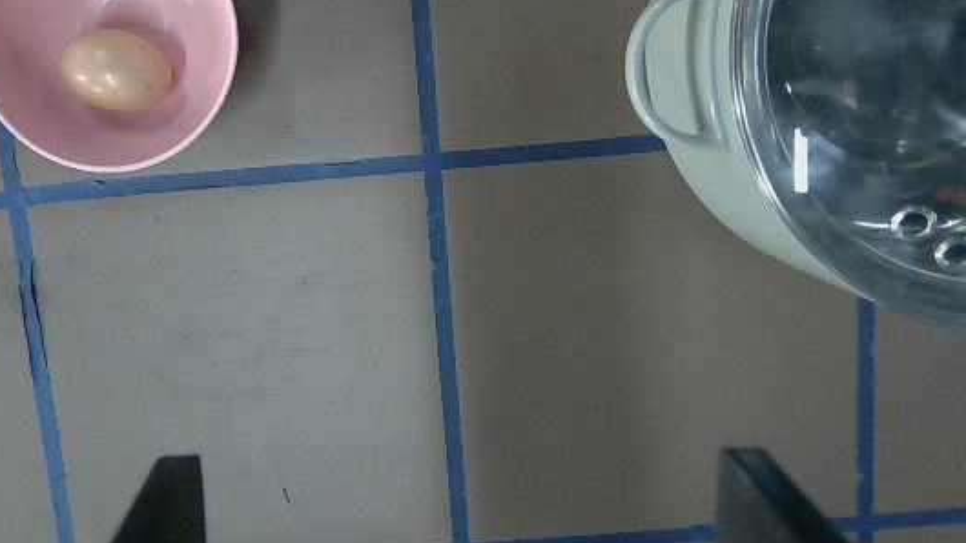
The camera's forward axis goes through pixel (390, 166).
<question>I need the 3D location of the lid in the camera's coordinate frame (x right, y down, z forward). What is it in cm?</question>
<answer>[22.6, -8.1, 41.5]</answer>
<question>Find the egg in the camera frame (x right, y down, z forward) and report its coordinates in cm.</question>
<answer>[-14.3, -5.1, 43.5]</answer>
